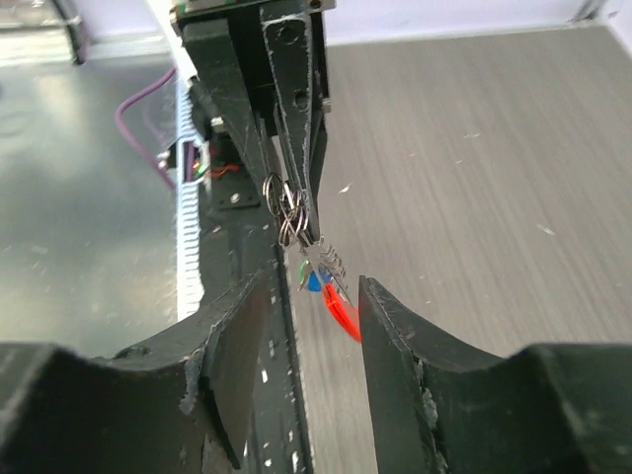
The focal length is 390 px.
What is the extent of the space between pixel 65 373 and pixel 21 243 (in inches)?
23.69

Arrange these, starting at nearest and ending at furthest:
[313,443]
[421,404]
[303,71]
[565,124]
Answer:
[421,404], [303,71], [313,443], [565,124]

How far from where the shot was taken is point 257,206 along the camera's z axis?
546mm

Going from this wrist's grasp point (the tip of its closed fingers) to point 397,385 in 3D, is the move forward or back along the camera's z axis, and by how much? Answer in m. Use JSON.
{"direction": "back", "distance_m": 0.071}

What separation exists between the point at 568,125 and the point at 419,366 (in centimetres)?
72.7

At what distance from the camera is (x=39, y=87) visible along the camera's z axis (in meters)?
0.644

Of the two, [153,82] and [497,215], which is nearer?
[497,215]

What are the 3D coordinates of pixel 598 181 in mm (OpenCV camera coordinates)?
(430, -85, 584)

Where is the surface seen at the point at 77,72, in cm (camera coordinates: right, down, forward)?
(-41.5, -28.4, 66.2)

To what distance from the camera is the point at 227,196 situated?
0.547m

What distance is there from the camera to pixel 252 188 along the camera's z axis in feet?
1.814

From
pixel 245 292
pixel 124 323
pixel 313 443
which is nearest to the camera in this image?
pixel 245 292

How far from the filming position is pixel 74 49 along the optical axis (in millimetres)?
666

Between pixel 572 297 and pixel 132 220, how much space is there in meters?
0.596

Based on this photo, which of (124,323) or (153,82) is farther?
(153,82)

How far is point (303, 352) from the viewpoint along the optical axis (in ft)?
1.508

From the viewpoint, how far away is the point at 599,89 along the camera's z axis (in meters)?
0.678

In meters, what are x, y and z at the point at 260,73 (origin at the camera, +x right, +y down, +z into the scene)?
(-0.028, -0.081, 0.192)

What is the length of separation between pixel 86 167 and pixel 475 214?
1.888ft

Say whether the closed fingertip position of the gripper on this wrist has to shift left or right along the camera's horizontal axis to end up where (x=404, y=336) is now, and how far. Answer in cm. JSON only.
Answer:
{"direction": "right", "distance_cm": 2.2}

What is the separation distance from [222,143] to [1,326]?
13.80 inches

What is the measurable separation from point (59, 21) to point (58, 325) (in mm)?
520

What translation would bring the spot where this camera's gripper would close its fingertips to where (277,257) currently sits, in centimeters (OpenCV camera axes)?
(-5.0, 0.9, 36.4)

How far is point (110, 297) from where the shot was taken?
0.481 meters

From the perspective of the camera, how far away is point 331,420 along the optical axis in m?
0.426

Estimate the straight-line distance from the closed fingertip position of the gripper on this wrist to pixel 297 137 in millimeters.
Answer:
87

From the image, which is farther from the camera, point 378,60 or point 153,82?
point 378,60
